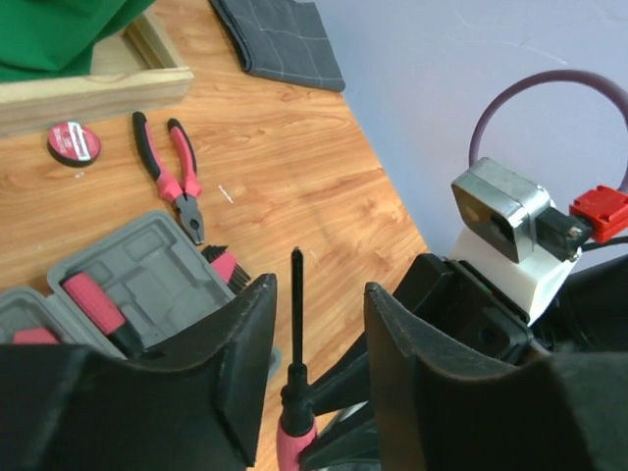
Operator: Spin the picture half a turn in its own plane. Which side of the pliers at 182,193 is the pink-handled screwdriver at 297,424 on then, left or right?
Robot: Left.
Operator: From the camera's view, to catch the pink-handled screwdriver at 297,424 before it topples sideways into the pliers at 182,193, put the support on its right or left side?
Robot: Left.
